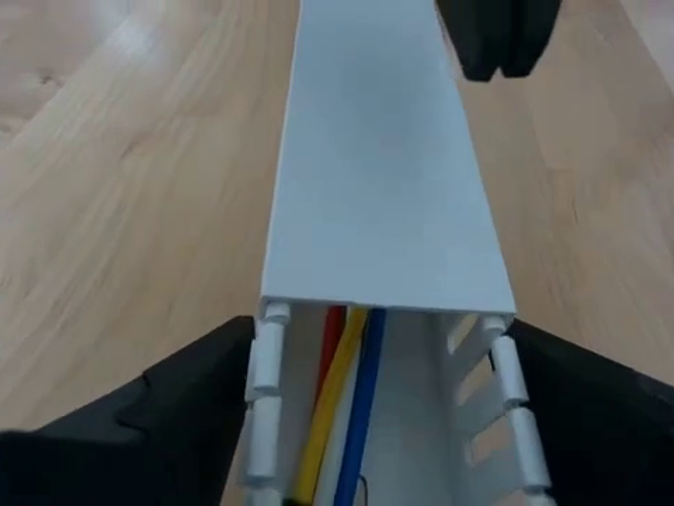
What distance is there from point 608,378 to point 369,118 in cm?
8.5

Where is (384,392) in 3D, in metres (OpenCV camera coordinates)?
(0.014, 0.040, 0.131)

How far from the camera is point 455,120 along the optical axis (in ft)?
0.422

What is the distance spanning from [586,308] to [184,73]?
201mm

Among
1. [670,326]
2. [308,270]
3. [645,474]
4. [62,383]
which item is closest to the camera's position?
[645,474]

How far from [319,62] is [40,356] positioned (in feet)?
0.386

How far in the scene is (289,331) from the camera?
0.459 ft

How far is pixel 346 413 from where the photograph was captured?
0.409ft

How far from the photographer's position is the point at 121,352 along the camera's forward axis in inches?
5.11

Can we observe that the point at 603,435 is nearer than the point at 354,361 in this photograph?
Yes

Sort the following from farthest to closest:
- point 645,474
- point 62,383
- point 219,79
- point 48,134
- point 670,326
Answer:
point 219,79 > point 48,134 > point 670,326 > point 62,383 > point 645,474

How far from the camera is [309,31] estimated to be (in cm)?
14.9

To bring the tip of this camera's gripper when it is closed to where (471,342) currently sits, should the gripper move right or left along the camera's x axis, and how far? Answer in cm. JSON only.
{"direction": "right", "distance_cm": 2.1}

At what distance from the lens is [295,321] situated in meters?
0.142

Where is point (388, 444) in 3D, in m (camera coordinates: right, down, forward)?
(0.014, 0.052, 0.122)

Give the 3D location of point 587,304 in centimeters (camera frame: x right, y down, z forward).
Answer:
(8.8, 1.8, 15.9)

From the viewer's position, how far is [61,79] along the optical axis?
20.5 centimetres

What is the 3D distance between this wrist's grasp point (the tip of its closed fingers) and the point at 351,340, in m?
0.025

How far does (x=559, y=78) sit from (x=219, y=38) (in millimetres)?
188

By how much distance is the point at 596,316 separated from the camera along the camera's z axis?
15.6 centimetres

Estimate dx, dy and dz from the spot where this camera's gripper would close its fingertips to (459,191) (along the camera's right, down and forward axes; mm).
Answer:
(20, -35, 2)

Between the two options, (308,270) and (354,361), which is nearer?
(308,270)

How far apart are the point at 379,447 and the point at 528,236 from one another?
3.99 inches

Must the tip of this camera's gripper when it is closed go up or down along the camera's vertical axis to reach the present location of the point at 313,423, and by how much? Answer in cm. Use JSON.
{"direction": "down", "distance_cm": 2.5}

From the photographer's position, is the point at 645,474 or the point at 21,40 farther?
the point at 21,40

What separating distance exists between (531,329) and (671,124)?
0.213 m

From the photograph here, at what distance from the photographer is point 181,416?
2.62 inches
